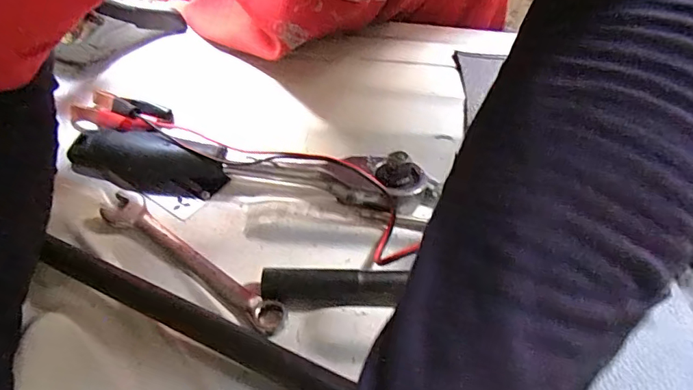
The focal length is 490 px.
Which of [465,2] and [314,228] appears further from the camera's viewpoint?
[465,2]

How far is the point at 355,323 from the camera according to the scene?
274 mm

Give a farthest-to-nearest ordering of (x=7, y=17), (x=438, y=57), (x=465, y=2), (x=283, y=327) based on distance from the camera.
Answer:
(x=465, y=2) → (x=438, y=57) → (x=283, y=327) → (x=7, y=17)

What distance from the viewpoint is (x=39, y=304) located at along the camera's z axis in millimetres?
271

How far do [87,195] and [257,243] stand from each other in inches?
4.50

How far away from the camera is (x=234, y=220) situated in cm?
32.5

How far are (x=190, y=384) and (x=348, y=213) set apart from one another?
14.2 cm

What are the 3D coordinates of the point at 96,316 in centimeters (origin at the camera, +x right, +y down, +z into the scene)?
(-13.9, 6.8, 27.0)

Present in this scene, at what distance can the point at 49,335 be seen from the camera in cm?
26.0

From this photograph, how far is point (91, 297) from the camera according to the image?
0.910 ft

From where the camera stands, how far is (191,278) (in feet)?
0.950

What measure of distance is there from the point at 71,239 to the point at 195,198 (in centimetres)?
7.9

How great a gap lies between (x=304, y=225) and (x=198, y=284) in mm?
76

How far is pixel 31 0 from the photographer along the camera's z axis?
0.740 ft

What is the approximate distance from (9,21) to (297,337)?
20.9 centimetres

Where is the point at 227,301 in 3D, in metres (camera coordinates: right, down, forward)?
(-0.069, 0.061, 0.280)

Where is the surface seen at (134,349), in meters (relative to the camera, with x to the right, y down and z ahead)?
(-0.112, 0.082, 0.256)

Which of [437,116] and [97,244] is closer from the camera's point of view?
[97,244]

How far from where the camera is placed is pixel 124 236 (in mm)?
304

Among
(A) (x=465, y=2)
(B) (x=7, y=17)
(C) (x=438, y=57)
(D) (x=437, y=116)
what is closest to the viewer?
(B) (x=7, y=17)

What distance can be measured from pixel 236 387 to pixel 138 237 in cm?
12.2

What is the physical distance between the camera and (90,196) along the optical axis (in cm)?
31.5

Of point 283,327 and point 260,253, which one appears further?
point 260,253
